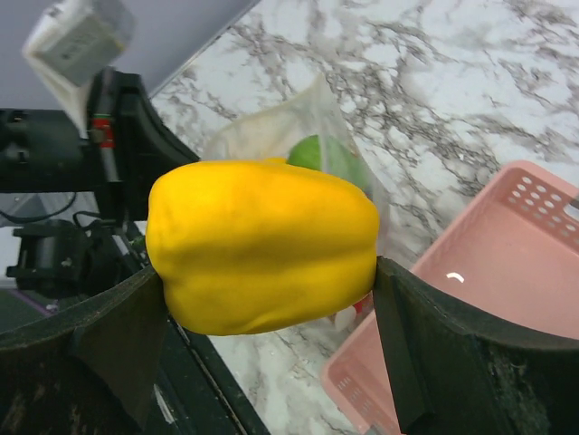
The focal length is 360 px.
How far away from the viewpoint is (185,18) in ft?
2.093

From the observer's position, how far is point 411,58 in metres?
0.512

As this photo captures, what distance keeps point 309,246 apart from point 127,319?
0.062 m

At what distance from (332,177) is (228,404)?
0.396m

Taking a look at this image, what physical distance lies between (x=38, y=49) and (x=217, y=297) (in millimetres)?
151

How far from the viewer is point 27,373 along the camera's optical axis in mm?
61

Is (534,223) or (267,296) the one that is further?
(534,223)

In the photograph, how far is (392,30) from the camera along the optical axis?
1.762 feet

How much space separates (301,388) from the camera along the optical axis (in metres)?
0.414

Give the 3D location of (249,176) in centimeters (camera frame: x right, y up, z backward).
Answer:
(-1.5, 1.5, -12.4)

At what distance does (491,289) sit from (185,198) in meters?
0.381

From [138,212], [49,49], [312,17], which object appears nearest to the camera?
[49,49]

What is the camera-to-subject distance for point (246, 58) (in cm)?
60.4

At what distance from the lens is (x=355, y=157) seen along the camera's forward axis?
0.944ft

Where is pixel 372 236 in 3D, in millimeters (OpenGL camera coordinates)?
(30, -6, -134)

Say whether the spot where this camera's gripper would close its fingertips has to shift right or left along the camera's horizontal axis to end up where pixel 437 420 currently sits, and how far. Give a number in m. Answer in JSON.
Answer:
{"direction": "right", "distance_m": 0.040}

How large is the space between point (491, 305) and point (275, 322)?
34.2cm

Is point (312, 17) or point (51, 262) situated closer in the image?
point (51, 262)

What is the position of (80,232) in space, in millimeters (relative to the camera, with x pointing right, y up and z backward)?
(-272, -16, -453)

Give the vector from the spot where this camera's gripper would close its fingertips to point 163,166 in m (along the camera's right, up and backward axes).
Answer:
(-0.086, 0.058, -0.103)

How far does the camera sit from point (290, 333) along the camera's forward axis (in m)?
0.438

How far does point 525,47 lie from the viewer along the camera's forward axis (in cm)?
46.8

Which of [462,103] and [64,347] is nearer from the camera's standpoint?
[64,347]

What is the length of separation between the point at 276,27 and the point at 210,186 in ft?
1.916

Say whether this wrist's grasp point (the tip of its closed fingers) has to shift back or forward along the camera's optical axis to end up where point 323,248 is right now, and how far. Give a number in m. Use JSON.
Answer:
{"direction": "back", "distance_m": 0.022}

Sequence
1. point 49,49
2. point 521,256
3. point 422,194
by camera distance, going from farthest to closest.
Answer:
point 422,194 > point 521,256 > point 49,49

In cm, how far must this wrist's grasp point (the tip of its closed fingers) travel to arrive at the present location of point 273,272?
2.3
